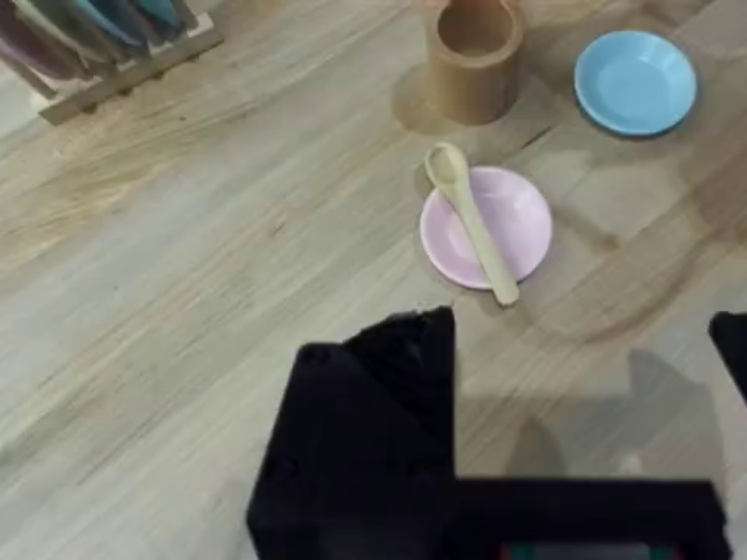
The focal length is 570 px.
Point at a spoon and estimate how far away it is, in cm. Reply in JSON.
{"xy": [472, 221], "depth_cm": 33.4}
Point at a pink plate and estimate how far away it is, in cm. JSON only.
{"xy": [511, 220], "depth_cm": 34.7}
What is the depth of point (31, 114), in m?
0.381
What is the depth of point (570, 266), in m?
0.343
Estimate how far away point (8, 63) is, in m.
0.329
